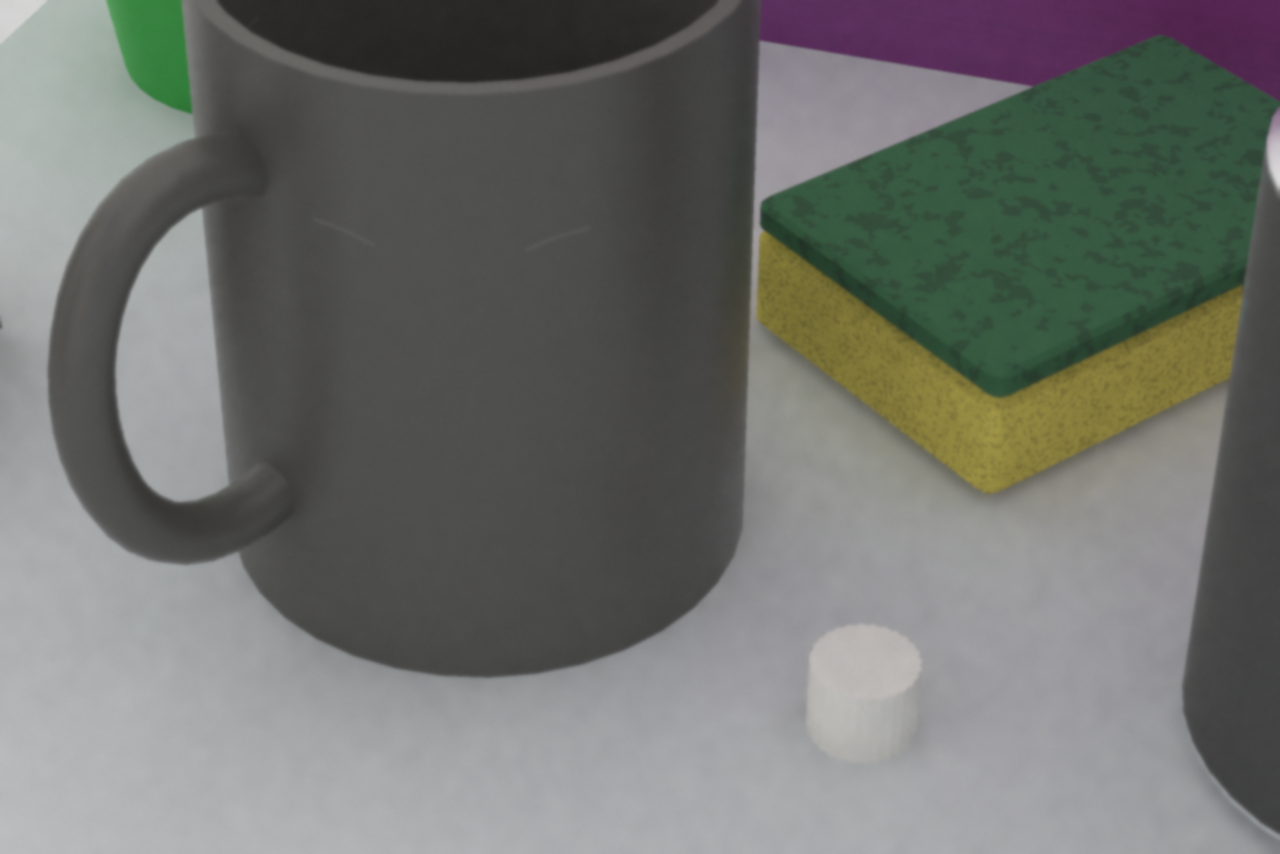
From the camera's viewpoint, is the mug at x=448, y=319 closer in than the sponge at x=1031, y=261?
yes
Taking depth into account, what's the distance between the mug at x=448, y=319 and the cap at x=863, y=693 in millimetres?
roughly 87 millimetres
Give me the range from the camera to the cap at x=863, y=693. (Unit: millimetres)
roughly 468 millimetres
